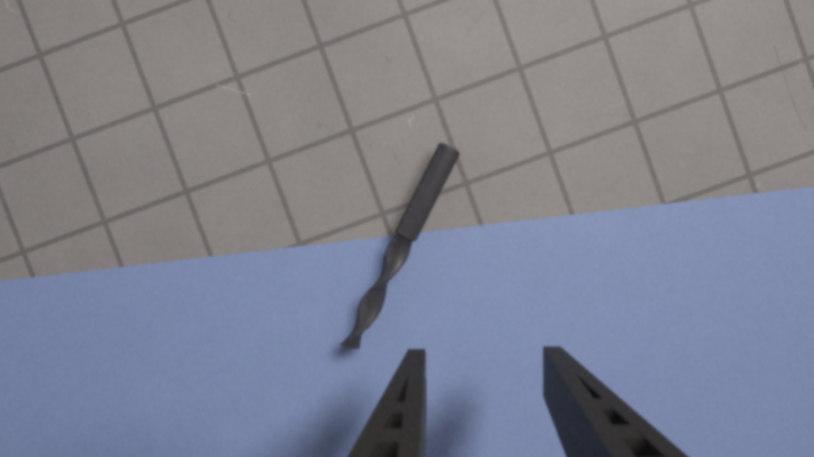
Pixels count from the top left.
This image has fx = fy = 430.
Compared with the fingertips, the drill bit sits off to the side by 19 mm left.
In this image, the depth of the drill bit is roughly 116 mm.
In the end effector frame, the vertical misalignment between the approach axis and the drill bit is 26 mm up.
